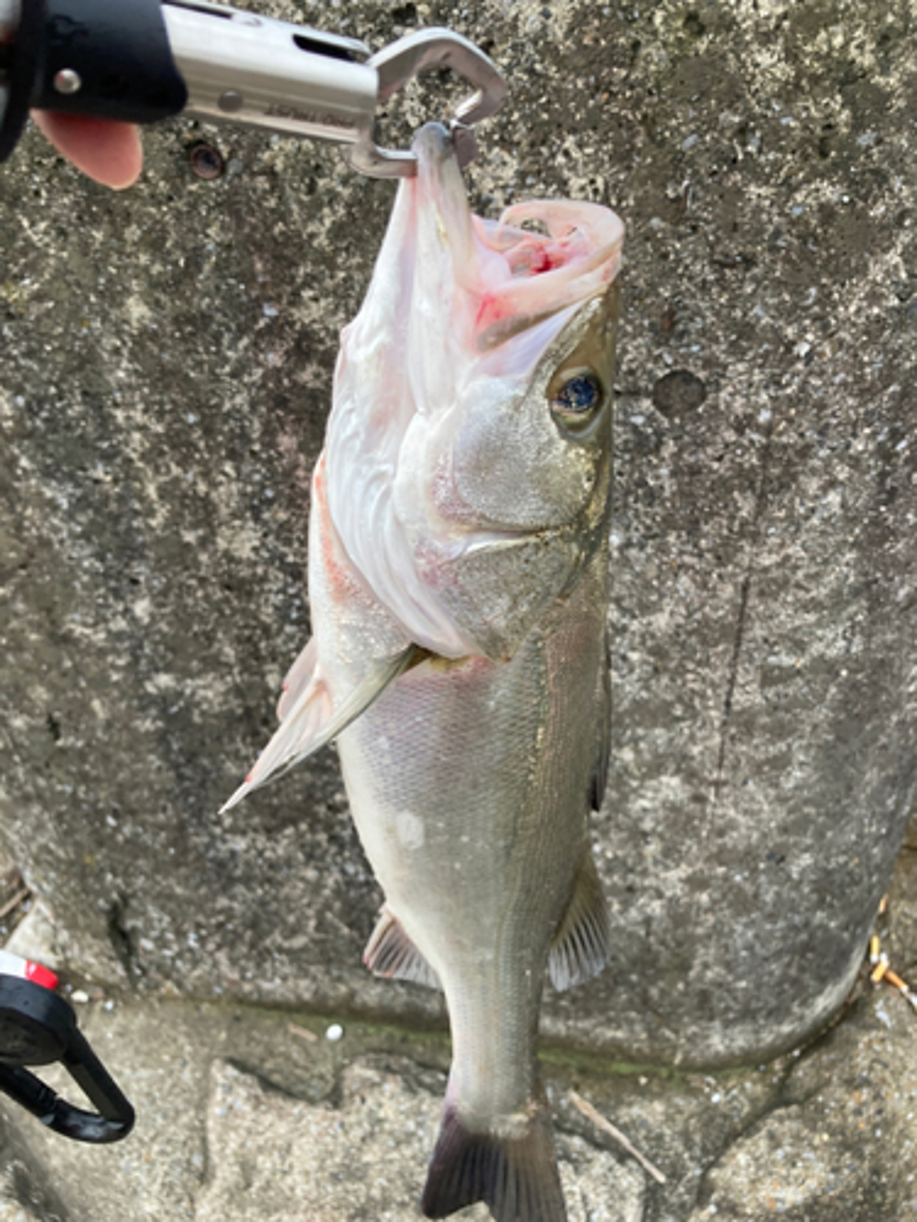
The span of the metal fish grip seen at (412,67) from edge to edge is 2.4 inches.
